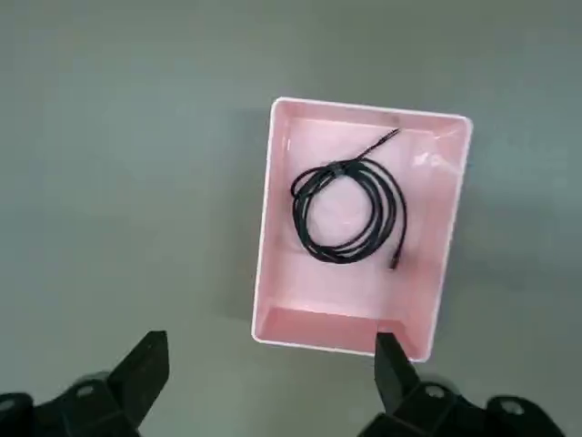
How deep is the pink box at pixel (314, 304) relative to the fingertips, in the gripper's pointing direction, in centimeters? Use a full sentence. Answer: In the gripper's forward direction, the gap from the tips to the pink box at pixel (314, 304) measures 39.0 centimeters.
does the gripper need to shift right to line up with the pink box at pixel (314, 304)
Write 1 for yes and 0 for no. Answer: 1
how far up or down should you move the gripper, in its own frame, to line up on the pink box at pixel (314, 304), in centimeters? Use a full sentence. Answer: In the end effector's frame, the vertical correction needed to align with the pink box at pixel (314, 304) is 12.7 centimeters down.
